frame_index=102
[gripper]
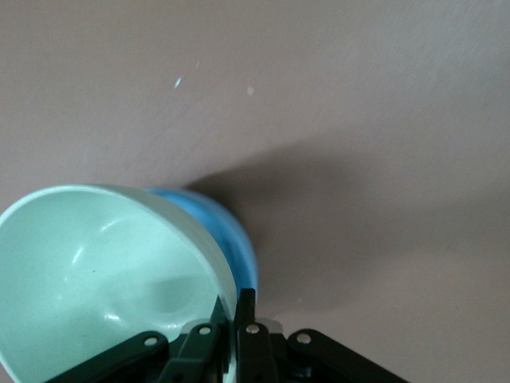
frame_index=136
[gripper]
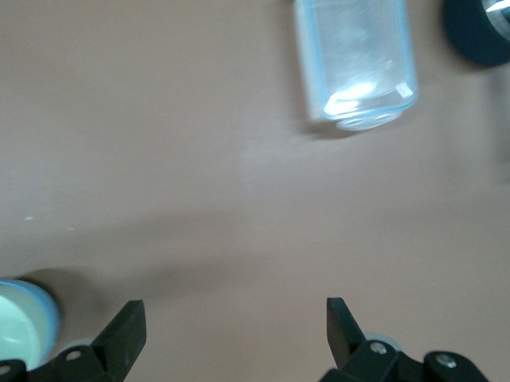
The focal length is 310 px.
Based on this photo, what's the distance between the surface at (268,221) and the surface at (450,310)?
33.3 cm.
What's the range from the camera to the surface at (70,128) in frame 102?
25.6 cm.
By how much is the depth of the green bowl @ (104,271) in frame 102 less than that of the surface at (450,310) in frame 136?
30.5 cm.
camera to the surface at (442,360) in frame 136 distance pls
9.4 cm.
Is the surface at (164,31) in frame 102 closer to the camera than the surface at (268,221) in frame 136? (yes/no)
Yes.
